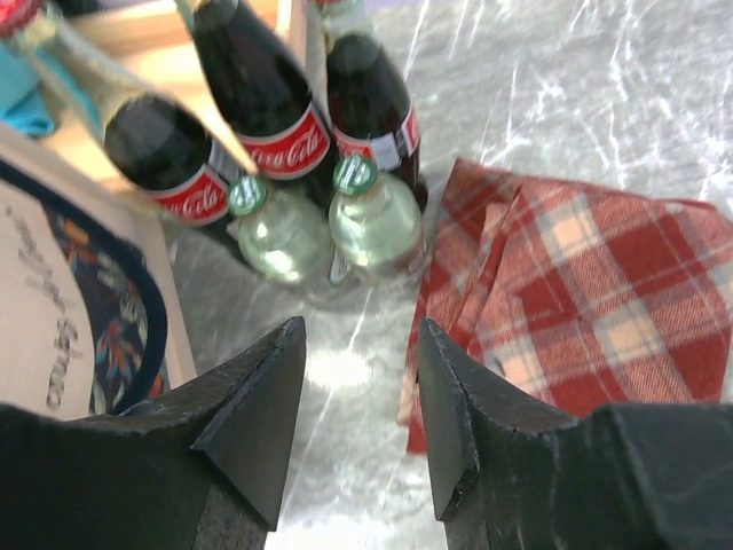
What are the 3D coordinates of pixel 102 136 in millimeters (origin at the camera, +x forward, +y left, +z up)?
(250, 153, 76)

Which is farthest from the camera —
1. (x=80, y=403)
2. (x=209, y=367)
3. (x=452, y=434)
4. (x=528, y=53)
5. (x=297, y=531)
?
(x=528, y=53)

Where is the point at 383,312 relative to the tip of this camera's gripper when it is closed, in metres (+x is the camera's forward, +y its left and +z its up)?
(0.258, -0.012, -0.017)

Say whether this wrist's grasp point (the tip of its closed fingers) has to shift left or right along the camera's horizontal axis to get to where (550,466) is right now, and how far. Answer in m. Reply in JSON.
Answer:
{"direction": "right", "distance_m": 0.022}

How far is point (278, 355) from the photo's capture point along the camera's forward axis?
111mm

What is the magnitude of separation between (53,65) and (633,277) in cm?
38.5

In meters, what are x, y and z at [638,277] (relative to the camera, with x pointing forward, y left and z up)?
(0.343, -0.202, -0.004)

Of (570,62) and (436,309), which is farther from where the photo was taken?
(570,62)

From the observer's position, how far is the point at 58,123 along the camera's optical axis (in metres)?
0.540

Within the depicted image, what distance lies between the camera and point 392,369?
1.283 feet

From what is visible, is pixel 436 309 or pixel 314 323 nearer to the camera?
pixel 436 309

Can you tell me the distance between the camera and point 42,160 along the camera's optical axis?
13.20 inches

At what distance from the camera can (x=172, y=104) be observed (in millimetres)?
262

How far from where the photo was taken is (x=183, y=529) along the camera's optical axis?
65 millimetres

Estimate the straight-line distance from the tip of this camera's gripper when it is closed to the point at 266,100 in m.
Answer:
0.170

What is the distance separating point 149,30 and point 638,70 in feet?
1.763

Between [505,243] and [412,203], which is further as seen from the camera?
[505,243]

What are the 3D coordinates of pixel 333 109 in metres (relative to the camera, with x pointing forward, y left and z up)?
(0.283, 0.026, 0.102)

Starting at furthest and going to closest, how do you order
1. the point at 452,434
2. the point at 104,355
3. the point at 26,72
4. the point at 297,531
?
the point at 26,72 > the point at 297,531 > the point at 104,355 > the point at 452,434

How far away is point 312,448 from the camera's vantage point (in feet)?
1.256

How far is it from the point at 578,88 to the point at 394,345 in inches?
12.19

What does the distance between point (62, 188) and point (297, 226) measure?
7.94 inches

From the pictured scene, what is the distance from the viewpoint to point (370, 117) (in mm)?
275

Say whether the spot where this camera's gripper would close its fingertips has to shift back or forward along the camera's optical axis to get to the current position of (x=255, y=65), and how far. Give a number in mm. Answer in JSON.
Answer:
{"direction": "forward", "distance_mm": 92}

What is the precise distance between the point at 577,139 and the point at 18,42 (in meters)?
0.417

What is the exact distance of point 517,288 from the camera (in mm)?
356

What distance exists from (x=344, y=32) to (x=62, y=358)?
232mm
